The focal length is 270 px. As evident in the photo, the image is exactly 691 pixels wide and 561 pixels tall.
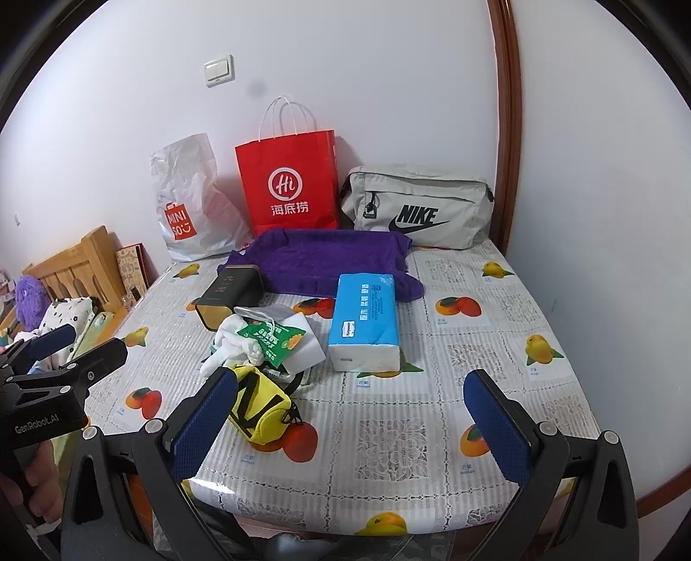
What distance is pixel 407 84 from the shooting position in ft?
1.74

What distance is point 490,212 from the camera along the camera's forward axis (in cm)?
63.0

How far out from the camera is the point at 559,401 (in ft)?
0.85

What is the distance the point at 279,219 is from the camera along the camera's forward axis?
2.115 feet

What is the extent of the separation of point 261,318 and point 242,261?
227mm

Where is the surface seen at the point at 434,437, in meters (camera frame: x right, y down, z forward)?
(0.093, 0.163, 0.258)

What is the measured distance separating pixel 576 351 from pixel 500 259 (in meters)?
0.29

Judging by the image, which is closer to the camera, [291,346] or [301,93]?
[291,346]

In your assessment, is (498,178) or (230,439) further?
(498,178)

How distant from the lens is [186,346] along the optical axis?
15.59 inches

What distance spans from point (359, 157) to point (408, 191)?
19.7 centimetres

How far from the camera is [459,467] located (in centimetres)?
22.4

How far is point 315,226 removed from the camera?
0.65 meters

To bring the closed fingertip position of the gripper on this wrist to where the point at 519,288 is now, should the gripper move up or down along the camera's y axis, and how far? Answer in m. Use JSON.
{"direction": "up", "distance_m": 0.048}

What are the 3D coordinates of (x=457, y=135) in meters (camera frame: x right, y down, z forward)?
(0.297, -0.446, 0.609)

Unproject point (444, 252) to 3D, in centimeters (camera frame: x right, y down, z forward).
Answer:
(21.8, -9.8, 59.5)

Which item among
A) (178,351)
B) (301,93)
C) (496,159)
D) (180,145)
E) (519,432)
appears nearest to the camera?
(519,432)

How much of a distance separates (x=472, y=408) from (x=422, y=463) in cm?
19.4

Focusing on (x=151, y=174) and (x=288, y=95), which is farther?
(x=288, y=95)

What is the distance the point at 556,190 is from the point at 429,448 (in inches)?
24.13

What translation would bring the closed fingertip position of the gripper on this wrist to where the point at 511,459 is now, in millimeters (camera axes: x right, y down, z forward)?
(51, 17, -68)

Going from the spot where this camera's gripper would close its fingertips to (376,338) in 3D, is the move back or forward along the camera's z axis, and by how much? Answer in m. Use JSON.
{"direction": "forward", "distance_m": 0.191}

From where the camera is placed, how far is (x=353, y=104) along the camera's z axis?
0.57 meters

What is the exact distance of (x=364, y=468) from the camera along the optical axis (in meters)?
0.24

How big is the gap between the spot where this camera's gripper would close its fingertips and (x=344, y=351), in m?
0.20

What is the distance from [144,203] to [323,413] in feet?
3.06

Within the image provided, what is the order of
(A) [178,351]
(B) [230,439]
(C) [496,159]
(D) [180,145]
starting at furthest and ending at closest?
(C) [496,159], (D) [180,145], (A) [178,351], (B) [230,439]
